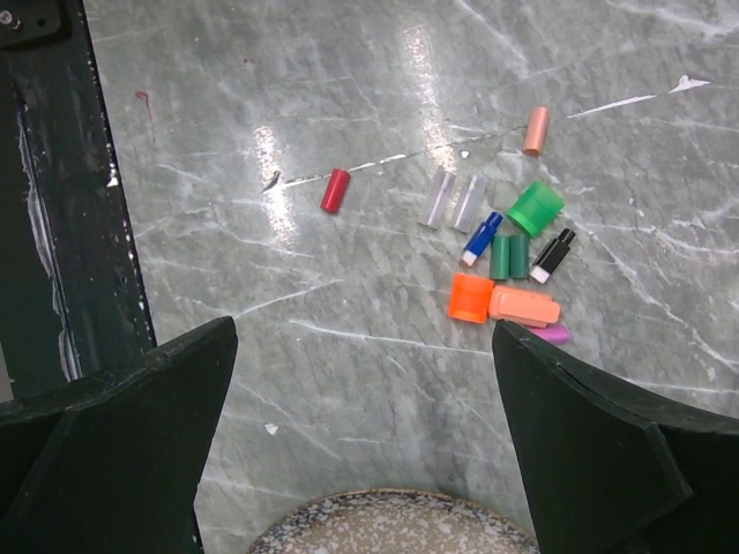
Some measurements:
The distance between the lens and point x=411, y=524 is 317 mm.
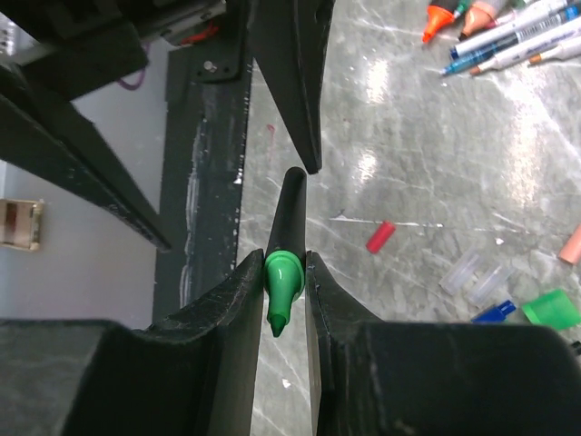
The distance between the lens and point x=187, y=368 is 39 mm.
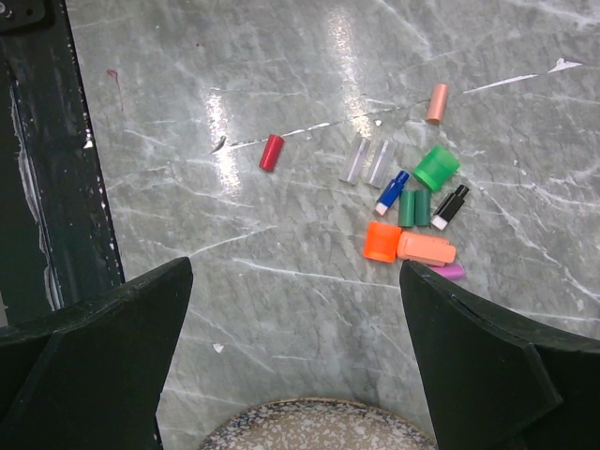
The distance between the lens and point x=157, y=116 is 334 mm.
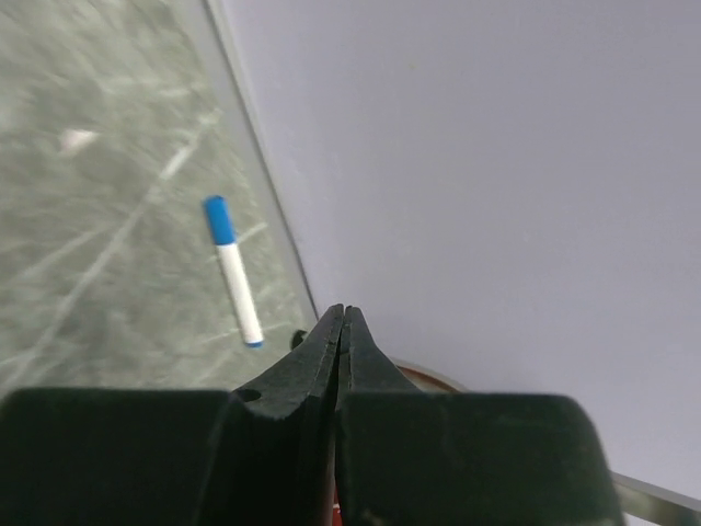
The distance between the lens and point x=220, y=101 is 262 mm.
